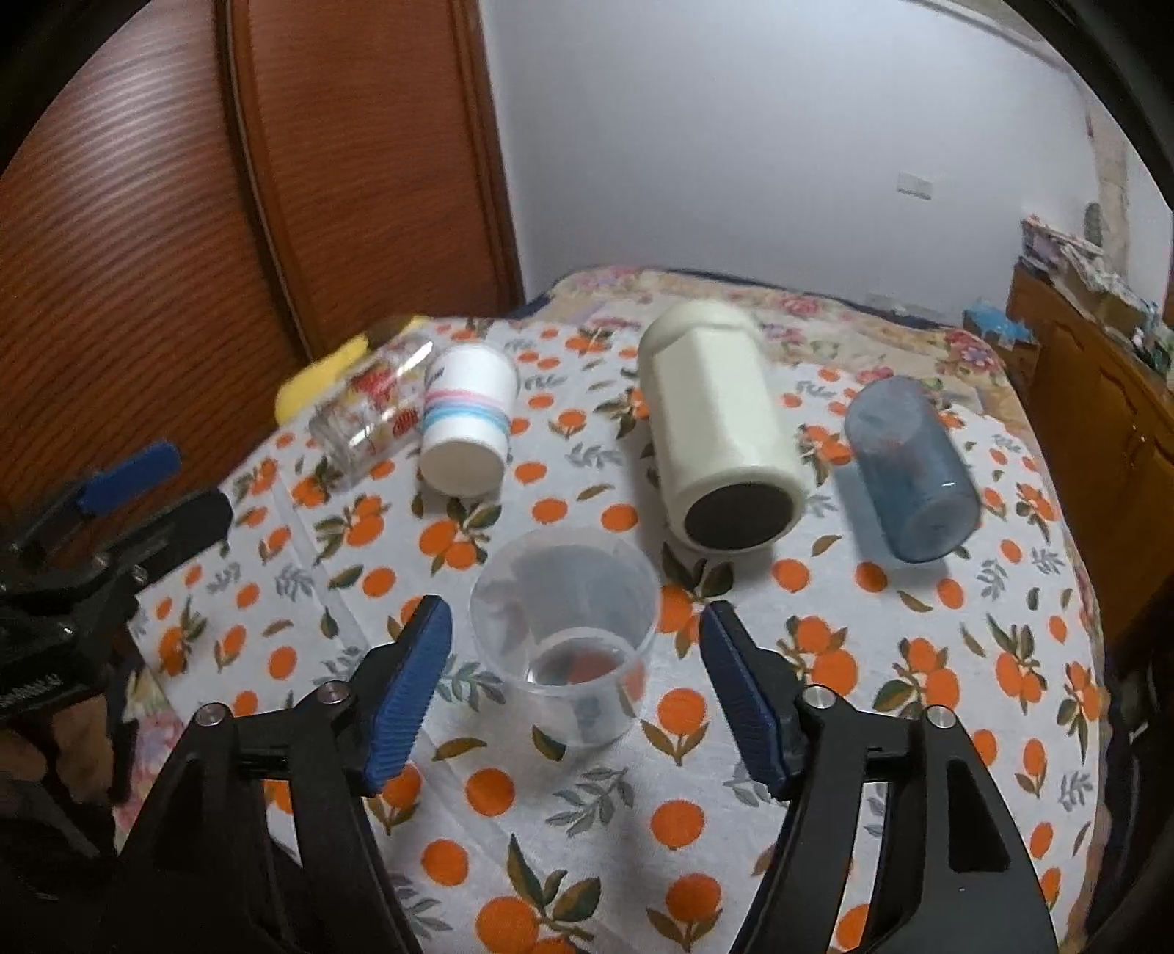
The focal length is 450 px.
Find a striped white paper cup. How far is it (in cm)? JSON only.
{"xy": [469, 425], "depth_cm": 24.5}
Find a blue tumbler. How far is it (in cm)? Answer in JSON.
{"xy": [913, 470], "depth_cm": 18.7}
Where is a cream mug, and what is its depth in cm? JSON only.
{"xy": [719, 433], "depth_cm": 19.2}
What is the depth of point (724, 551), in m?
0.22
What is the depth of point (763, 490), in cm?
18.4
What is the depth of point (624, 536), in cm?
24.2
